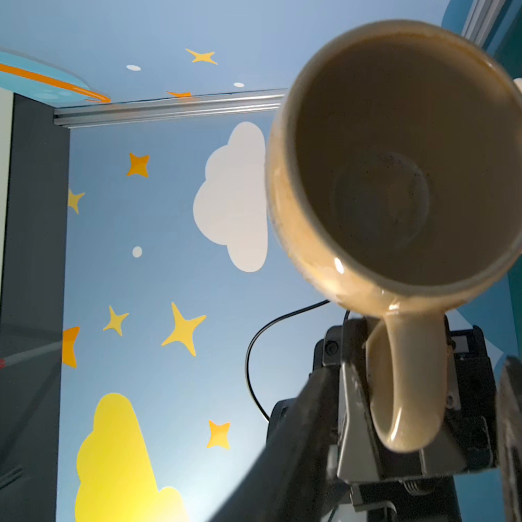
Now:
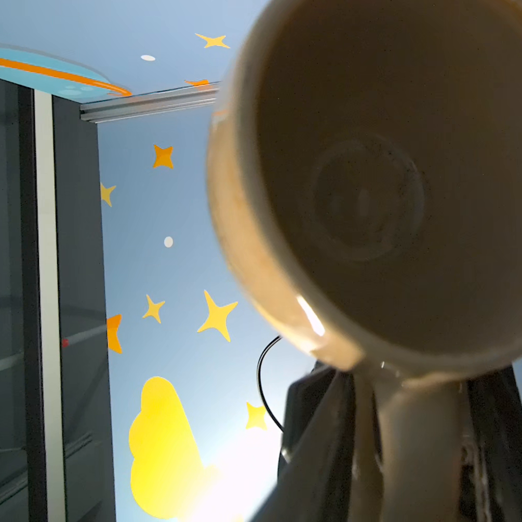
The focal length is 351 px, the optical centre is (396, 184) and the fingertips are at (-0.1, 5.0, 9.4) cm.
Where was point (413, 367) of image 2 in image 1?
[402, 293]
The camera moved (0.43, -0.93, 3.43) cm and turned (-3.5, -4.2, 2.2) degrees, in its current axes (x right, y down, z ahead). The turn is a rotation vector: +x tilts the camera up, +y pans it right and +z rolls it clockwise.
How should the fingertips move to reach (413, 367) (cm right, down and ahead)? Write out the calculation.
Same point in image 1: (402, 293)
Lens distortion: small
With the camera's turn undone = (402, 293) rotated by (3.5, 4.2, -2.2) degrees = (431, 270)
Shift in y = 270 - 367 = -97 px
Pixels from centre = 270 - 184 = 86 px
Depth = (focal length * move down - pixels from centre * move ahead) / shift = (351 * (-0.93) - 86 * 3.43) / (-97) = (-326.43 - 294.98) / (-97) = -621.41 / (-97) = 6.4 cm
Right of the camera: about 0.3 cm
Down from the camera: about 3.1 cm
Offset = (right, down, depth) - fingertips = (0.3, 3.1, 6.4) - (-0.1, 5.0, 9.4) = (0.4, -1.9, -3.0) cm
Is that point where the fingertips would close? no
